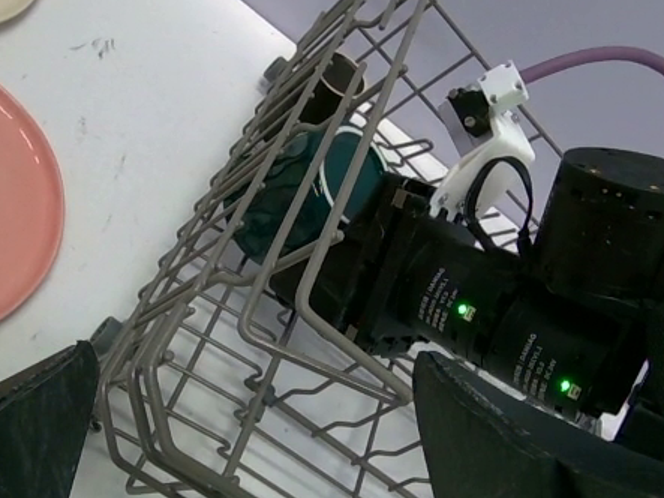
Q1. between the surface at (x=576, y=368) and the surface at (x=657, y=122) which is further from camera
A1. the surface at (x=657, y=122)

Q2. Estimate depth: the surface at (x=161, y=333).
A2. 10.4 inches

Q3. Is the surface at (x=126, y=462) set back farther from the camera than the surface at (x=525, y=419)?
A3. yes

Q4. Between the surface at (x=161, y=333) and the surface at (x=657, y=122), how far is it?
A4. 25.3 inches

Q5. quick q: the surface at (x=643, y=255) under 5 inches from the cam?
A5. no

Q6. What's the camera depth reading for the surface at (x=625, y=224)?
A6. 9.0 inches

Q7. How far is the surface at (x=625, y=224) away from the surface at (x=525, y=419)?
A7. 6.1 inches

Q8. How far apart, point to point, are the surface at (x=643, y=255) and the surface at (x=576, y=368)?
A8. 2.0 inches

